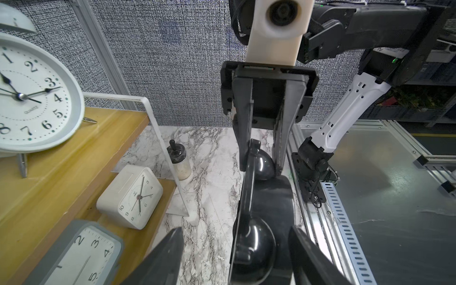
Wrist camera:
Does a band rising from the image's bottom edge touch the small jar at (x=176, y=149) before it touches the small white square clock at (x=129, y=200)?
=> No
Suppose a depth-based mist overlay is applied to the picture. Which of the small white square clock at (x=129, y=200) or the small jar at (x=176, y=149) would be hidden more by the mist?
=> The small jar
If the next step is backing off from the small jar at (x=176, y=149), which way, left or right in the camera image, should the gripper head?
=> Right
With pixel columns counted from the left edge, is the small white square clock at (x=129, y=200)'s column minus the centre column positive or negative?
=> Negative
